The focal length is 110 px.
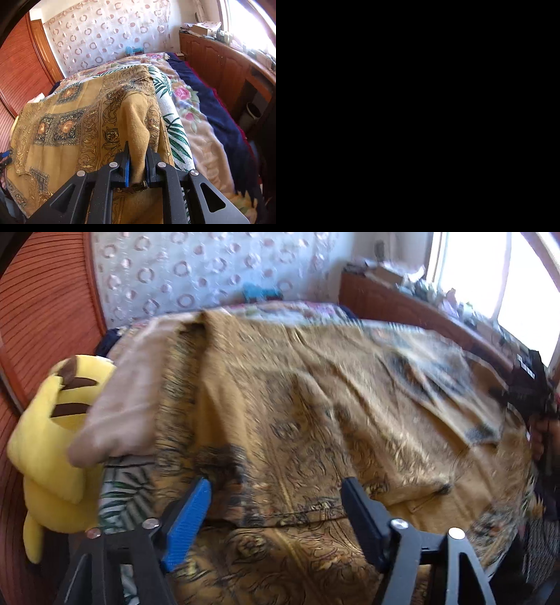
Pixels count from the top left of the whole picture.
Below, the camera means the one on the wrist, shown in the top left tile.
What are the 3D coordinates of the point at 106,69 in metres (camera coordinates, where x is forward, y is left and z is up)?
(1.000, 0.329, 0.488)

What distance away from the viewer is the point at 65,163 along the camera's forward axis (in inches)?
4.28

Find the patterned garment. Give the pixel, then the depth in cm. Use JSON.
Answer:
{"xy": [72, 120], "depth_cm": 16.3}

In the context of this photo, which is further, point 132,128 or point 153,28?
point 153,28

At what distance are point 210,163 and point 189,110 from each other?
0.275m

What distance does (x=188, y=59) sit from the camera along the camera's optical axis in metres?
1.441

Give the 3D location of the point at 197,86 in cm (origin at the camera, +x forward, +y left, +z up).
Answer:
(58.7, -37.1, 19.4)

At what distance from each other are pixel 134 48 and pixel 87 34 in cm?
89.2

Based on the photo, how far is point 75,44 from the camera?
1.365m

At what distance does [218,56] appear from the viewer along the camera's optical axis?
2.576 feet

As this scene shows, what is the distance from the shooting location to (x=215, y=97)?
49.5cm

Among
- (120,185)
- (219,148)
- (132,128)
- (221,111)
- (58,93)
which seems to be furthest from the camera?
(221,111)

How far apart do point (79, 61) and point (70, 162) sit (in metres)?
2.163

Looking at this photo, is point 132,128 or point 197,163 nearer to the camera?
point 132,128

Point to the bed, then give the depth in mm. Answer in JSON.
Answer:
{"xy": [198, 120], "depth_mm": 438}

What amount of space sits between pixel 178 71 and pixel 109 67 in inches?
27.63

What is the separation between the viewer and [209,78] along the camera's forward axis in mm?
1104

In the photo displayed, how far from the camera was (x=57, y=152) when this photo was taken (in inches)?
4.83

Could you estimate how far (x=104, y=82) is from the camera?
0.213 metres
